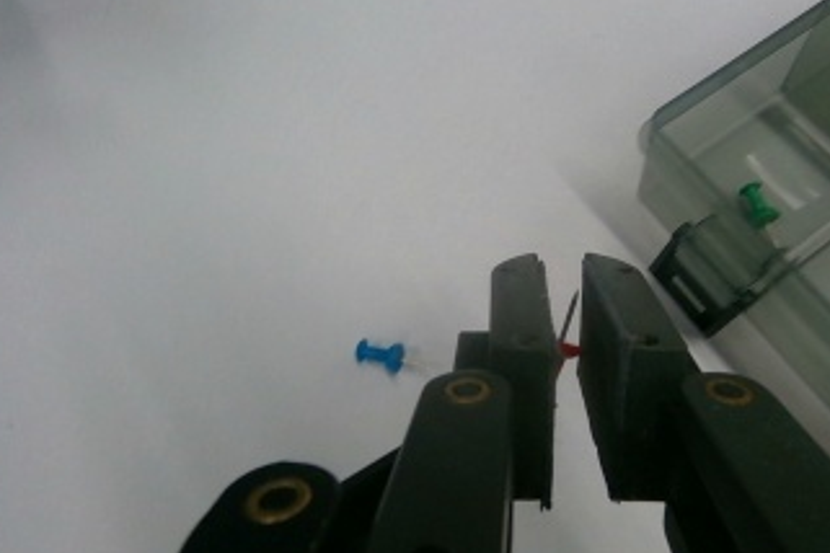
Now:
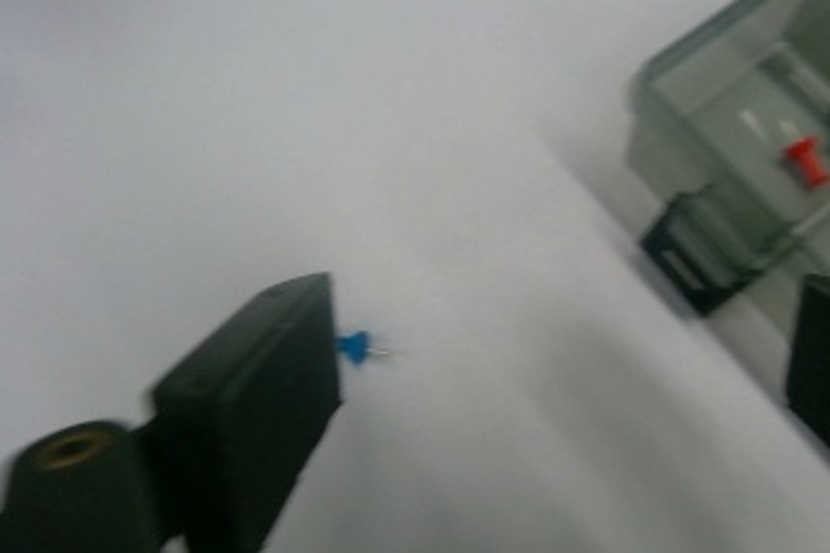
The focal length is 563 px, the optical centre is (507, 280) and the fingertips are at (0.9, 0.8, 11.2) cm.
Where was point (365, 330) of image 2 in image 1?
[401, 343]
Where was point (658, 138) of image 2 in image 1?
[667, 176]
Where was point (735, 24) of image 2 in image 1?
[737, 79]
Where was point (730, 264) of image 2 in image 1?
[730, 287]
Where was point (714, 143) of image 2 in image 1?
[717, 181]
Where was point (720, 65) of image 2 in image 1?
[723, 114]
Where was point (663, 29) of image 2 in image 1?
[673, 82]
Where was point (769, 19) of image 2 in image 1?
[767, 75]
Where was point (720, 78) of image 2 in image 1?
[723, 126]
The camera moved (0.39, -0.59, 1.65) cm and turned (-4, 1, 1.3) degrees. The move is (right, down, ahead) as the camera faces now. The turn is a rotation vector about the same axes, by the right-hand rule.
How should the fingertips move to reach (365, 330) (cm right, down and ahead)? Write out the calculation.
Same point in image 1: (401, 343)
Lens distortion: small
With the camera's turn undone = (401, 343) rotated by (4, -1, -1.3) degrees = (392, 306)
Shift in x = 392 - 365 = 27 px
Pixels from centre = 392 - 507 = -115 px
Depth = (focal length × move right - pixels from centre × move ahead) / shift = (563 × 0.39 - (-115) × 1.65) / 27 = (219.57 - (-189.75)) / 27 = 409.32 / 27 = 15.2 cm
Right of the camera = (x - centre x) × depth / focal length = (365 - 507) × 15.2 / 563 = -3.8 cm
Down from the camera = (y - centre y) × depth / focal length = (330 - 280) × 15.2 / 563 = 1.3 cm
Offset = (right, down, depth) - fingertips = (-3.8, 1.3, 15.2) - (0.9, 0.8, 11.2) = (-4.7, 0.5, 4.0) cm
Between the fingers? no
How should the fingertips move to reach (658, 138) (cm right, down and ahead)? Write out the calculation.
Same point in image 1: (667, 176)
Lens distortion: small
With the camera's turn undone = (667, 176) rotated by (4, -1, -1.3) degrees = (656, 132)
Shift in y = 132 - 138 = -6 px, too small to triangulate
Estimated depth ≈ 12.9 cm
Right of the camera = (x - centre x) × depth / focal length = (658 - 507) × 12.9 / 563 = 3.5 cm
Down from the camera = (y - centre y) × depth / focal length = (138 - 280) × 12.9 / 563 = -3.3 cm
Offset = (right, down, depth) - fingertips = (3.5, -3.3, 12.9) - (0.9, 0.8, 11.2) = (2.6, -4.1, 1.7) cm
Between the fingers? no
